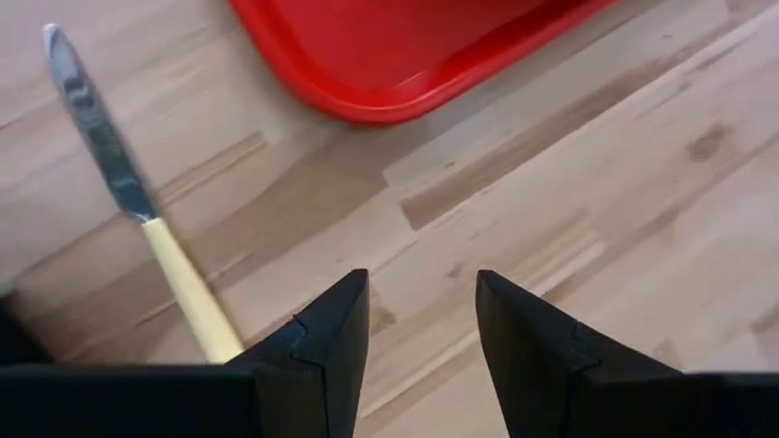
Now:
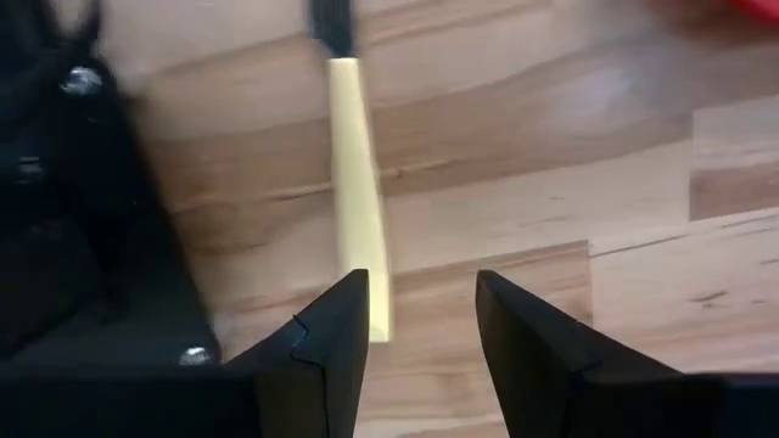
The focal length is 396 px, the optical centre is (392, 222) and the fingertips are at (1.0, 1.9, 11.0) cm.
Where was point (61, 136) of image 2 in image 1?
out of view
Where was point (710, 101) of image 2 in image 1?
[385, 164]
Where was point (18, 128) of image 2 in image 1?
out of view
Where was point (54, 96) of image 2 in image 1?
out of view
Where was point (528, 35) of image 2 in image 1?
[264, 165]
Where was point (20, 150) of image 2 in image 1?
out of view
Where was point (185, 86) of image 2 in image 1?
[43, 275]
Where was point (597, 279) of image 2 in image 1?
[381, 288]
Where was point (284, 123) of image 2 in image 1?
[126, 272]
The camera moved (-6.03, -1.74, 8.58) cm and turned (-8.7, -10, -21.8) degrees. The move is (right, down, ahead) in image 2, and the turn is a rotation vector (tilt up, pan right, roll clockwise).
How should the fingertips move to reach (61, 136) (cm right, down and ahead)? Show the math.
Match in image 1: out of view, so can't triangulate
Depth by eye ≈ 13.0 cm
Right of the camera = (x − centre x) × depth ÷ focal length = (61 − 392) × 13.0 ÷ 396 = -10.9 cm
Down from the camera = (y − centre y) × depth ÷ focal length = (136 − 222) × 13.0 ÷ 396 = -2.8 cm
From the fingertips = (right, down, depth) − fingertips = (-10.9, -2.8, 13.0) − (1.0, 1.9, 11.0) = (-11.9, -4.7, 2.0) cm
If I closed now, would that point be between the fingertips? no
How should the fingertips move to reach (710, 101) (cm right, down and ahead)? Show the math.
Match in image 1: (385, 164)
Lens distortion: small
Corrected for the turn = (385, 164) rotated by (8.7, 10, 21.8) degrees = (489, 116)
Shift in x = 489 − 710 = -221 px
Pixels from centre = 489 − 392 = 97 px
Depth = (focal length × move right − pixels from centre × move ahead) ÷ shift = (396 × (-6.03) − 97 × 8.58) ÷ (-221) = (-2387.88 − 832.26) ÷ (-221) = -3220.14 ÷ (-221) = 14.6 cm
Right of the camera ≈ 11.9 cm
Down from the camera ≈ -4.5 cm
From the fingertips = (right, down, depth) − fingertips = (11.9, -4.5, 14.6) − (1.0, 1.9, 11.0) = (10.9, -6.4, 3.6) cm
If I closed now, would that point be between the fingertips? no
